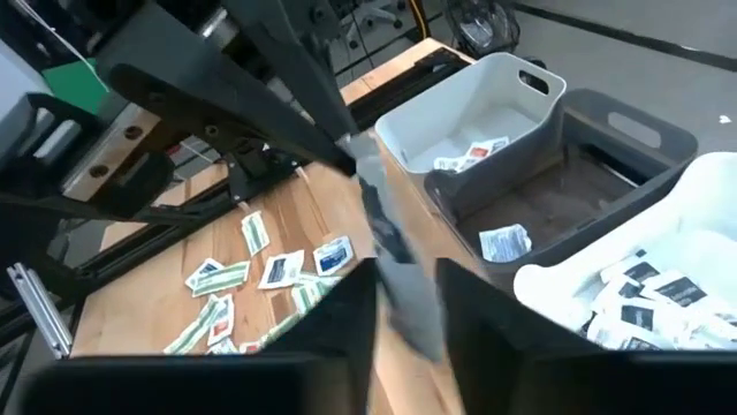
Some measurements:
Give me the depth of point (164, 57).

0.113m

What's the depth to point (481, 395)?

0.072m

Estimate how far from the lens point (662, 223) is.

0.305m

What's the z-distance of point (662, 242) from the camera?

0.314m

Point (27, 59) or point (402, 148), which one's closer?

Point (402, 148)

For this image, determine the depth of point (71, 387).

0.035m

